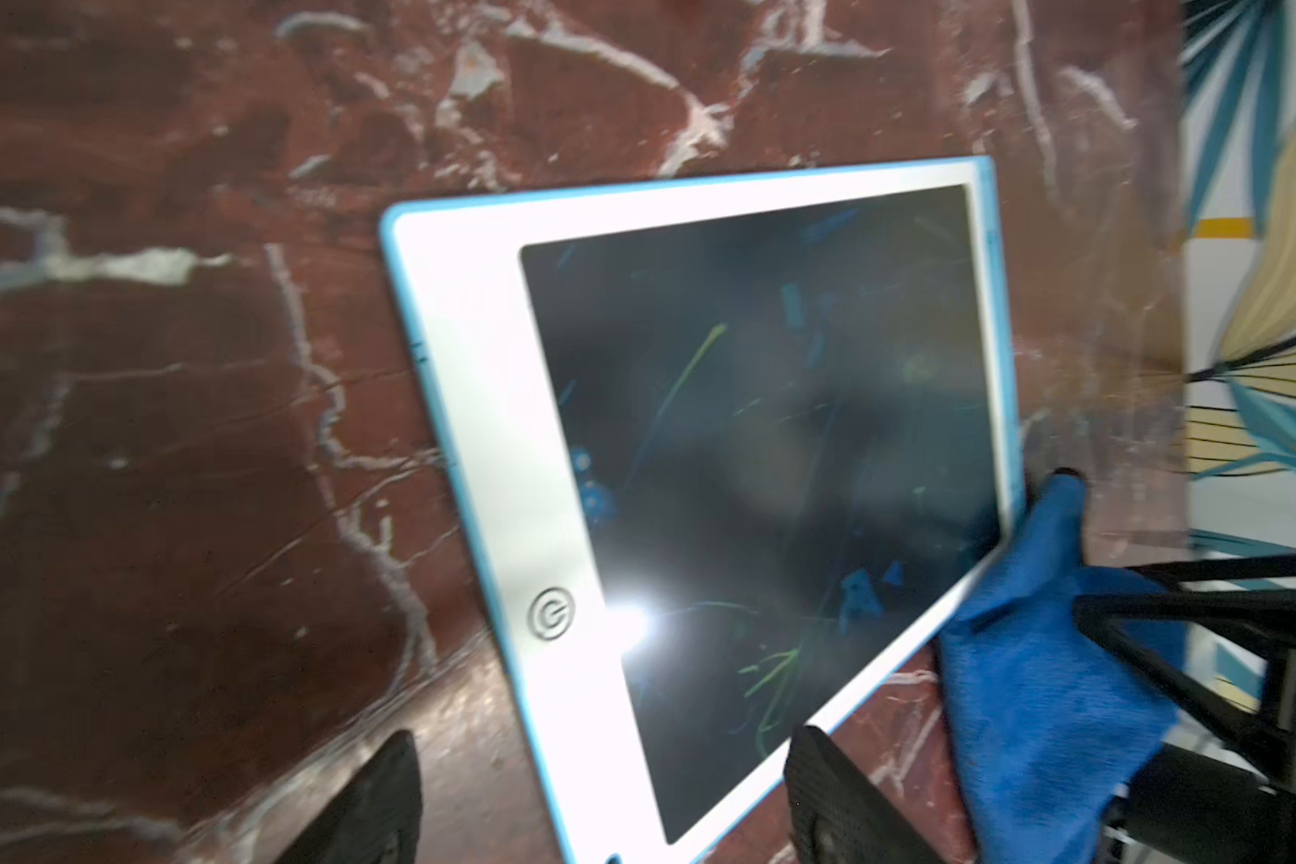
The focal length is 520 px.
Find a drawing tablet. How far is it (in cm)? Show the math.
Location: (716, 371)
Endpoints: (685, 181), (747, 811)
Size in the image = sqrt((747 - 685)**2 + (811 - 181)**2) = 633 px
Actual size ~ 19.7 cm
Distance from the camera = focal length * actual size / size in the image = 520 * 19.7 / 633 = 16.2 cm
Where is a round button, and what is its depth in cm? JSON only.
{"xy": [553, 610], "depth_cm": 13.8}
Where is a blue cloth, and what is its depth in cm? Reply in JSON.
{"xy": [1058, 722], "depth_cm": 23.6}
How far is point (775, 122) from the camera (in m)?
0.178
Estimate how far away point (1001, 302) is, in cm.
26.4
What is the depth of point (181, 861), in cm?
10.0
